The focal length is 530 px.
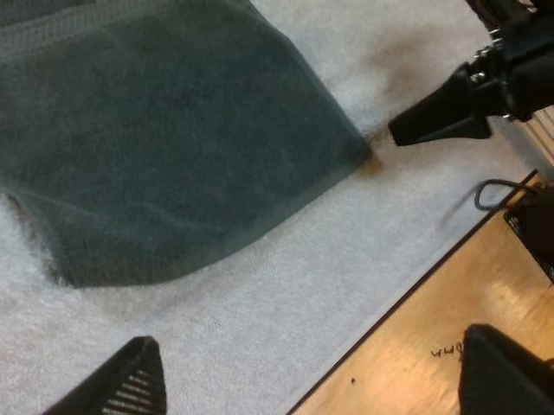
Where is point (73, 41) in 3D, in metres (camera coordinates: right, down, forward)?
(-0.167, -0.136, 0.413)

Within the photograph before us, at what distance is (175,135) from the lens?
16.50 inches

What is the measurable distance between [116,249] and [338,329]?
0.18m

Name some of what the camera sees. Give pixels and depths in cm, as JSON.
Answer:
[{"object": "wooden table", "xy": [434, 347], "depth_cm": 45.8}]

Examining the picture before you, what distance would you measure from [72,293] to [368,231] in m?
0.25

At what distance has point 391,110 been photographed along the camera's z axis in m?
0.52

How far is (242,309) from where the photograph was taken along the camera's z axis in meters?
0.40

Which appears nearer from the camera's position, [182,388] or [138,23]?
[182,388]

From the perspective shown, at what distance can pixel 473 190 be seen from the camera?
53.3 cm

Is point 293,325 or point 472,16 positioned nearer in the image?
point 293,325

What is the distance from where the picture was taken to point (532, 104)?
0.36 meters

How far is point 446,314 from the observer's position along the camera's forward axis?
18.63 inches

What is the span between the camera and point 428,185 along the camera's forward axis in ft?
1.68

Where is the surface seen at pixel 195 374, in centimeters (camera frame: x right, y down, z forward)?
(-6.5, 11.1, 37.1)

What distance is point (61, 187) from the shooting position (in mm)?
374

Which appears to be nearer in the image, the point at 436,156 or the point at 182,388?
the point at 182,388

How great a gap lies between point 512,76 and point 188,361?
296 millimetres

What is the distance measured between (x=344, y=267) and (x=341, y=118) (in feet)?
0.47
